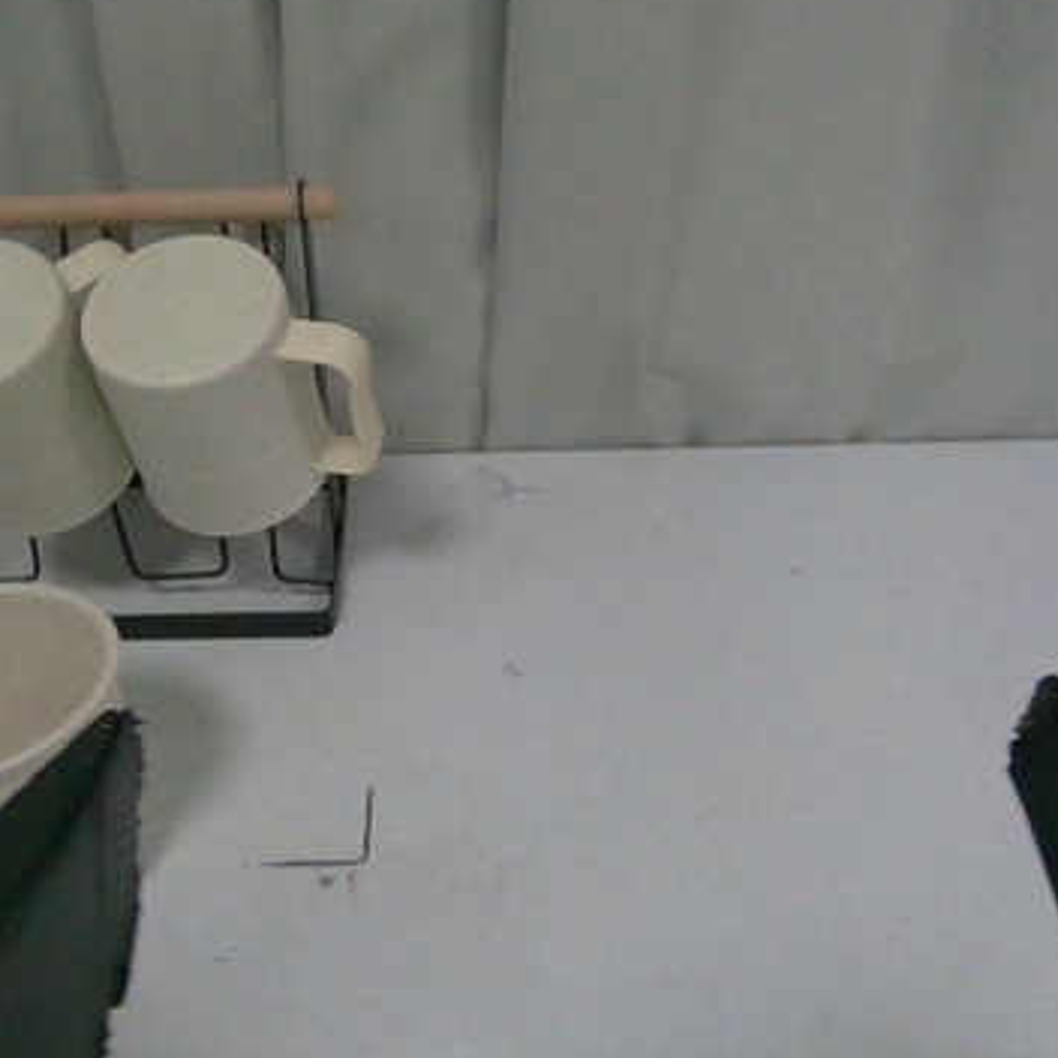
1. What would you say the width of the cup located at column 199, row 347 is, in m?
0.089 m
